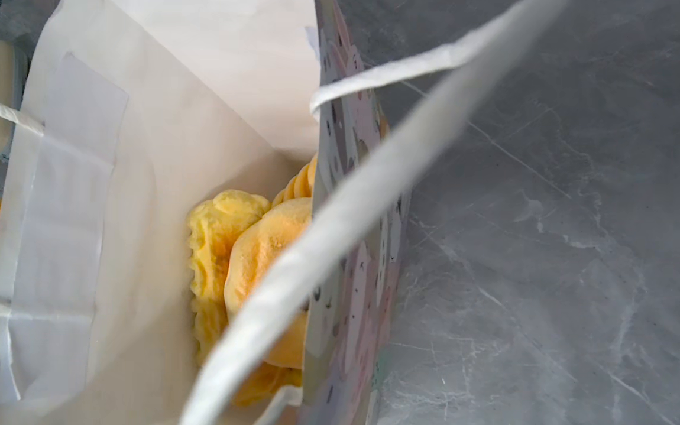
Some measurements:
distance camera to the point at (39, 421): 15.1 cm.
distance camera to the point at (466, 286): 35.2 cm.
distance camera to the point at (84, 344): 17.8 cm.
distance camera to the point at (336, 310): 12.3 cm.
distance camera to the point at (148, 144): 21.7 cm.
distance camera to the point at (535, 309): 33.5 cm.
